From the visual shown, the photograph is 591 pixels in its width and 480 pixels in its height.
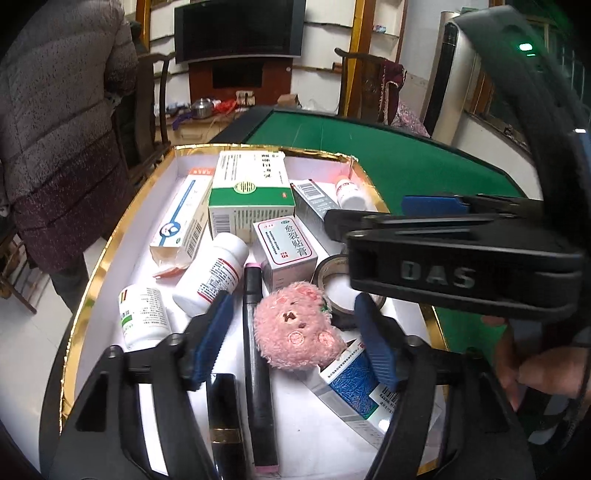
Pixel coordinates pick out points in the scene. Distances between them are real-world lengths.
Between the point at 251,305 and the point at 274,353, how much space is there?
0.044 meters

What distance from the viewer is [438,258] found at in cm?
4.9

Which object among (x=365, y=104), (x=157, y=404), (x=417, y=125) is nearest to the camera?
(x=157, y=404)

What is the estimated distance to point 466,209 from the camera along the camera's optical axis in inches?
4.15

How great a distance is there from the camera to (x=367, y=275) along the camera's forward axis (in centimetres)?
7.0

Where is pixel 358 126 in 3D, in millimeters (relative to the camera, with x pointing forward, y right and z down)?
(518, 169, -294)

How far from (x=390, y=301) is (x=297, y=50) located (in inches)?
83.49

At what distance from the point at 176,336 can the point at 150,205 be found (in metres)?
0.174

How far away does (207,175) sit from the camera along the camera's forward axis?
241 mm

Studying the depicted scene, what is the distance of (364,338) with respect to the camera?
96 millimetres

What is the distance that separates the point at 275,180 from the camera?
0.662 ft

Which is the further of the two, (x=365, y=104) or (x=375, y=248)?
(x=365, y=104)

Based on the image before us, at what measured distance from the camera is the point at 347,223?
0.343ft

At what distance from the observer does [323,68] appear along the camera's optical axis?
163.7 centimetres

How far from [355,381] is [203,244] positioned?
163 millimetres

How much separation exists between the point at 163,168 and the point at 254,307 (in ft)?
0.631

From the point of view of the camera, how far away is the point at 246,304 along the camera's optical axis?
0.145 meters

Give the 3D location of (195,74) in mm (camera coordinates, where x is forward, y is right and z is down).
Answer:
(1705, -990, -1691)

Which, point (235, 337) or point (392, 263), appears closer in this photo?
point (392, 263)

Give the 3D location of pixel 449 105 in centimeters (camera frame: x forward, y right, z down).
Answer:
(130.1, 129.5, -112.3)

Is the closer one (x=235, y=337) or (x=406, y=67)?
(x=235, y=337)

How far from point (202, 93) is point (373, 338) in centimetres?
256.3

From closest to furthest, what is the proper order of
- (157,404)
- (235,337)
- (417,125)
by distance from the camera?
(157,404)
(235,337)
(417,125)
